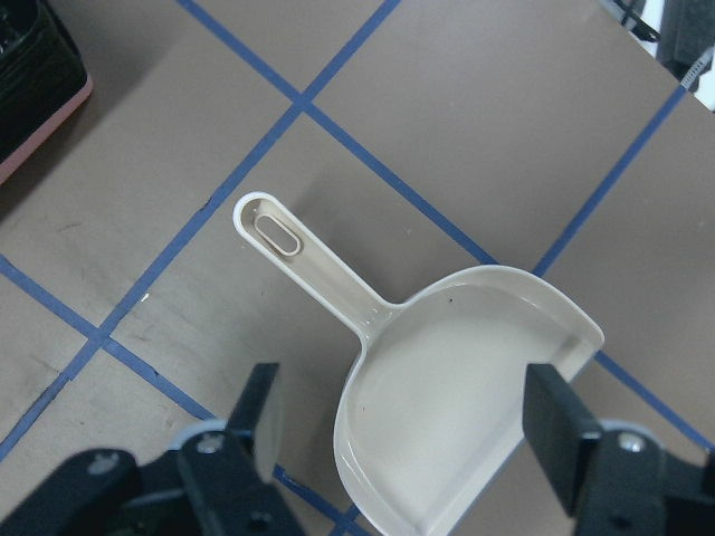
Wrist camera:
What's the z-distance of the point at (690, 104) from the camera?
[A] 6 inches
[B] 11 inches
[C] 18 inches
C

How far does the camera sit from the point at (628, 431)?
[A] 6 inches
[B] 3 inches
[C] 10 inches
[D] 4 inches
D

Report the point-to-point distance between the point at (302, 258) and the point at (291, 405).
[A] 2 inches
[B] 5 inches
B

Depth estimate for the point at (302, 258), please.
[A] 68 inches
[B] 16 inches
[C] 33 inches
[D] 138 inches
B

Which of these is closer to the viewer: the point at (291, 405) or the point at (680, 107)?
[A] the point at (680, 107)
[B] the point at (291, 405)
B

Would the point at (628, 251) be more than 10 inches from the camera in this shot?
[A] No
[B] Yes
B

